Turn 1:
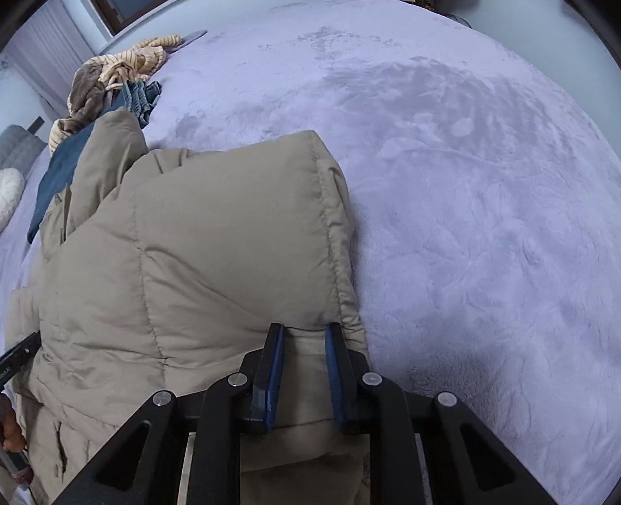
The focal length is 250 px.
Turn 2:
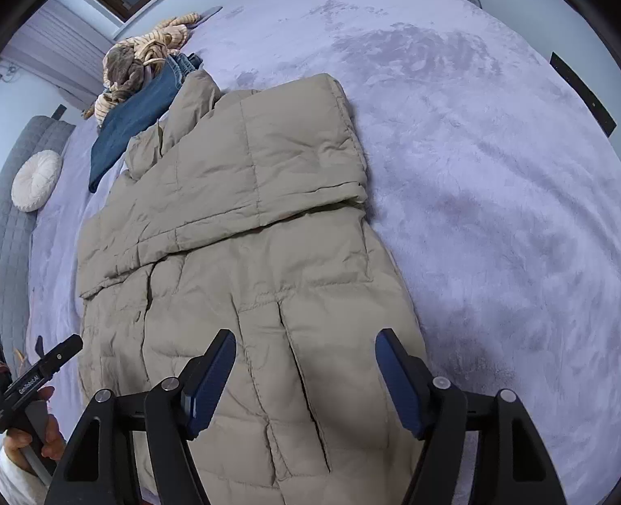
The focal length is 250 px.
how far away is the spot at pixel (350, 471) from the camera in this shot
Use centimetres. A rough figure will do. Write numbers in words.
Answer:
thirteen centimetres
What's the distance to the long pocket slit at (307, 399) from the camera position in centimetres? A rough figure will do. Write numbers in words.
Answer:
sixteen centimetres
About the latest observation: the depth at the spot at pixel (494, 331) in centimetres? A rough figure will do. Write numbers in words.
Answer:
fifteen centimetres
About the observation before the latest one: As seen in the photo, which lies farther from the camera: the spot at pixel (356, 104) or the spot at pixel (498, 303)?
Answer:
the spot at pixel (356, 104)
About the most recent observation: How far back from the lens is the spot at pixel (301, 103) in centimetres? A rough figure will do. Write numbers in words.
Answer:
twenty-four centimetres
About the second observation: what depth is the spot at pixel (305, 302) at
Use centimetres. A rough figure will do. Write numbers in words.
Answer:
nineteen centimetres
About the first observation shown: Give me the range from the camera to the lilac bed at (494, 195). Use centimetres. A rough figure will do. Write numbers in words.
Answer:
fourteen centimetres
